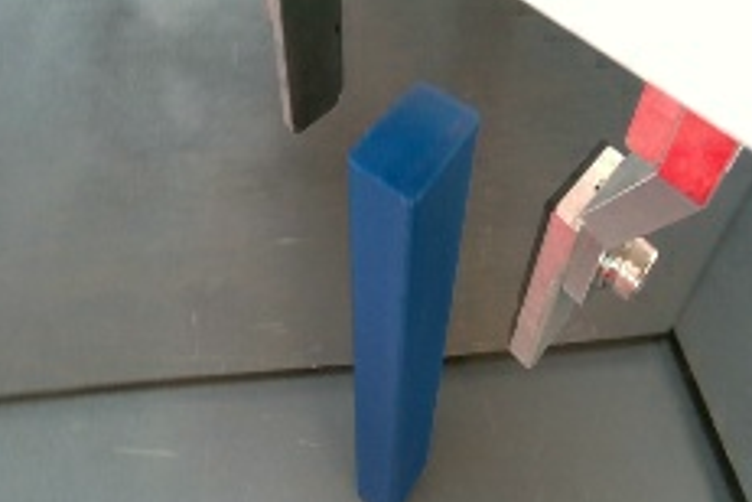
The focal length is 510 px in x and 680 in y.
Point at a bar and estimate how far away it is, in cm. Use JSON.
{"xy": [405, 311], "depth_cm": 14.2}
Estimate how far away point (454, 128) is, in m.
0.130
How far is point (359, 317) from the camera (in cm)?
15.7
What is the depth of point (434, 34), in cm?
24.5
